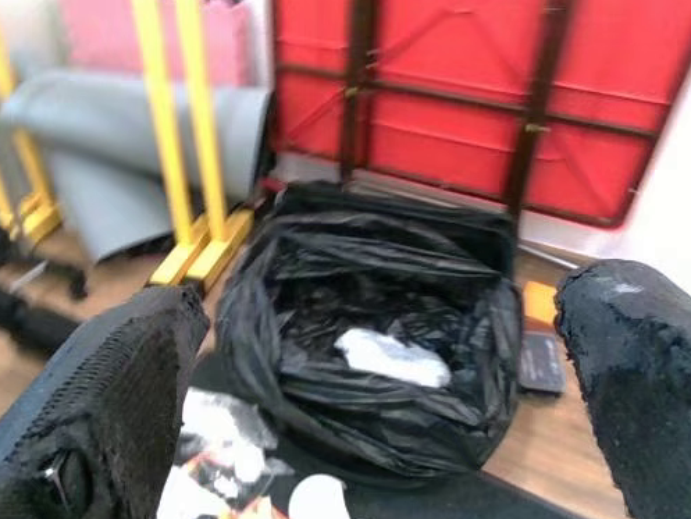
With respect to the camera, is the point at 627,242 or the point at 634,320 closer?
the point at 634,320

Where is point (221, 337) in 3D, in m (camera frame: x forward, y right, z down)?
(0.933, -0.207, 0.129)

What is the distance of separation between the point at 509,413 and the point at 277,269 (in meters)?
0.45

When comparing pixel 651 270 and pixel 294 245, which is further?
pixel 294 245

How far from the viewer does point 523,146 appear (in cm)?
115.6

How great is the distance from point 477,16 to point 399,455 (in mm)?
813

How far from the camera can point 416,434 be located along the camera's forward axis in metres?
0.88

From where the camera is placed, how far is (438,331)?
1.10 metres

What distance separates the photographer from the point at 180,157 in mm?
1228

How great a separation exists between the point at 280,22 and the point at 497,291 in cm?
76.5

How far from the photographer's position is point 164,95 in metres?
1.13

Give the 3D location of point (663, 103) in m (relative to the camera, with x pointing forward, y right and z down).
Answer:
(1.053, 0.585, -0.287)

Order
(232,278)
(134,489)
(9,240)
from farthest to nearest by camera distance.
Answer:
1. (232,278)
2. (9,240)
3. (134,489)

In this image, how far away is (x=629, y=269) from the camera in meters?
0.09

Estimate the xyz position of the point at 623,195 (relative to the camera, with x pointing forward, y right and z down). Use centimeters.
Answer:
(118.1, 57.2, -13.3)

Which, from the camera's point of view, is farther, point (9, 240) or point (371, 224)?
point (371, 224)

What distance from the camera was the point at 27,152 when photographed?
4.461ft

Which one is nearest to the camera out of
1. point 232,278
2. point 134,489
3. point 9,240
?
point 134,489

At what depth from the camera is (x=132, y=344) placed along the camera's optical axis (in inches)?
2.95

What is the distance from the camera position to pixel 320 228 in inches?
41.10

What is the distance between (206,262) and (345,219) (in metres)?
0.44

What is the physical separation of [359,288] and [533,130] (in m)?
0.47

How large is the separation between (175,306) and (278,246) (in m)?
0.93
